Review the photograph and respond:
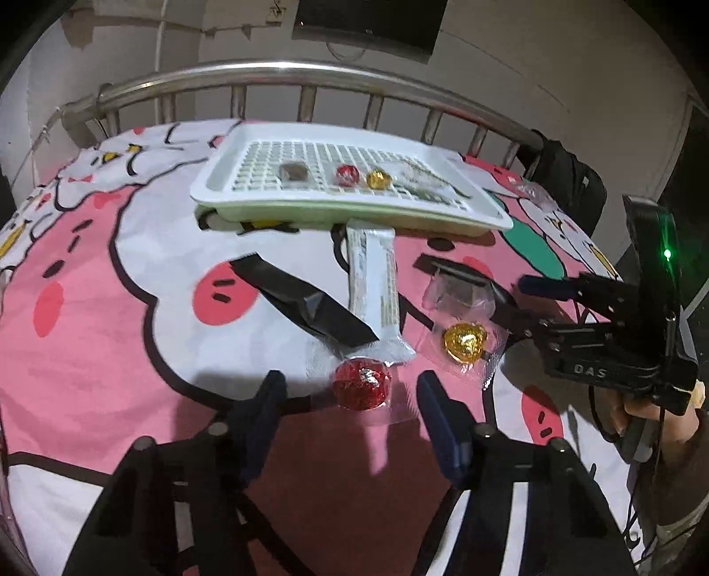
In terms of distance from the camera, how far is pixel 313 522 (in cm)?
9.0

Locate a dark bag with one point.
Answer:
(572, 182)

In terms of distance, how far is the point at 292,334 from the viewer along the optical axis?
0.151 m

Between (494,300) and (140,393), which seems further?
(494,300)

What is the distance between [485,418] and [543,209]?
1.716ft

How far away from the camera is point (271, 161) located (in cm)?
27.8

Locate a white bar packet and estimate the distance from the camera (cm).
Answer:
[372, 284], 17.8 cm

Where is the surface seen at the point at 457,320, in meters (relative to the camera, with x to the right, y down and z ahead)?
(0.077, 0.011, 0.184)

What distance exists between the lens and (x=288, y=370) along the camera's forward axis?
0.449ft

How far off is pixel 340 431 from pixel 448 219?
0.188 meters

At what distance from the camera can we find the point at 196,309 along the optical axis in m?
0.148

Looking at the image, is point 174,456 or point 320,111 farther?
point 320,111

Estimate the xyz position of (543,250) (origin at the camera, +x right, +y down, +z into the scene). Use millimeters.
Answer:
(273, -79, 309)

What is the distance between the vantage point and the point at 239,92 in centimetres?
35.7

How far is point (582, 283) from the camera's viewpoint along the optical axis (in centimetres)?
16.8

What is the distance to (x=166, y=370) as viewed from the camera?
0.119m

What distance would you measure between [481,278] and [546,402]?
0.110 meters

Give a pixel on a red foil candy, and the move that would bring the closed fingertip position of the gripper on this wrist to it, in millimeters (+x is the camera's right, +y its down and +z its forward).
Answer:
(361, 383), offset (5, 1, -10)

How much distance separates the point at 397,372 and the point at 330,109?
52.8 cm

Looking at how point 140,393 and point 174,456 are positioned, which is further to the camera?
point 140,393
